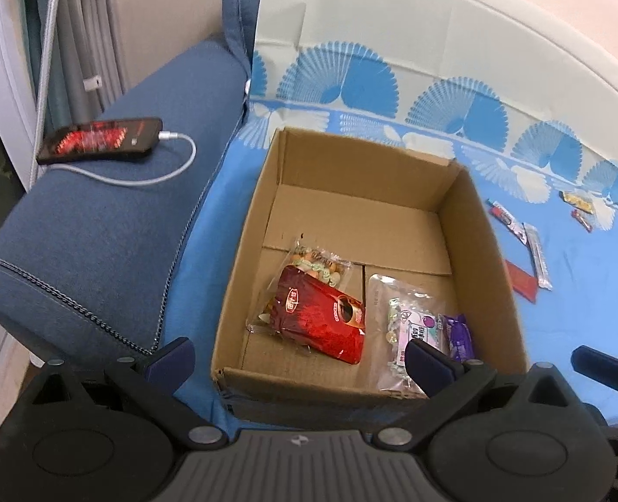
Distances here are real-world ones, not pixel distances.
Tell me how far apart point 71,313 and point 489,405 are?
0.282 m

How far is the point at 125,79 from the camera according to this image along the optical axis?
2.649 feet

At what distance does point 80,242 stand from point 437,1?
29.48 inches

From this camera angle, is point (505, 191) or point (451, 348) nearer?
point (451, 348)

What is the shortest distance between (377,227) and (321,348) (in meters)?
0.214

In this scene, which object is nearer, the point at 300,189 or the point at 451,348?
the point at 451,348

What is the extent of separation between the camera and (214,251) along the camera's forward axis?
42.7cm

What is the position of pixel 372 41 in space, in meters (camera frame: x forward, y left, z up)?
(0.566, -0.134, 0.442)

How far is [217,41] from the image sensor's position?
610mm

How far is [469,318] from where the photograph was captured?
14.01 inches

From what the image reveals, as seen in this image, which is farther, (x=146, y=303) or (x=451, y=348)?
(x=451, y=348)

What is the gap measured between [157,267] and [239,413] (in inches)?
6.99

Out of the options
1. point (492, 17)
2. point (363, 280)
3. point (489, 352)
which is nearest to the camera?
point (489, 352)

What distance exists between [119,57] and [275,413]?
104.7 centimetres

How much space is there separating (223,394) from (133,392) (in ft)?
0.612

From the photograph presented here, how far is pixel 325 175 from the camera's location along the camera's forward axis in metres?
0.471

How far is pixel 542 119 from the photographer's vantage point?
61.0 centimetres

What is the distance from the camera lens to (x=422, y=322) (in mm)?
350

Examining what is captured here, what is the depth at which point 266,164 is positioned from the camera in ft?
1.198

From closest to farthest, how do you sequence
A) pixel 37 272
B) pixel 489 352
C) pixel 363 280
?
pixel 37 272 → pixel 489 352 → pixel 363 280

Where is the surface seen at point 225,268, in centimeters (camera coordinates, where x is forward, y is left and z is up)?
(41.2, 10.8, -2.3)

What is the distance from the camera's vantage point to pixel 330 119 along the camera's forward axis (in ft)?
2.198

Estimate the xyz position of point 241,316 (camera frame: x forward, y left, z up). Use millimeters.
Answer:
(302, 65, -63)
